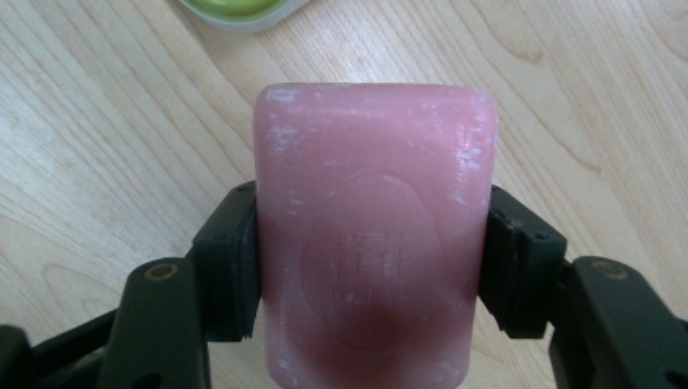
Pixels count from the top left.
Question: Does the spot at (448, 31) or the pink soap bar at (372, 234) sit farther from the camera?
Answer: The spot at (448, 31).

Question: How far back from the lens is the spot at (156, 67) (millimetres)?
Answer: 134mm.

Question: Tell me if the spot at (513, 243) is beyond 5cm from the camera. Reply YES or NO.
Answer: YES.

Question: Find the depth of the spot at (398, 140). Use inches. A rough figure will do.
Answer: 3in.

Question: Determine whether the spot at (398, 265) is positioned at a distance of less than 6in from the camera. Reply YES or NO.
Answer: YES.

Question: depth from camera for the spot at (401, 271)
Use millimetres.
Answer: 75mm.

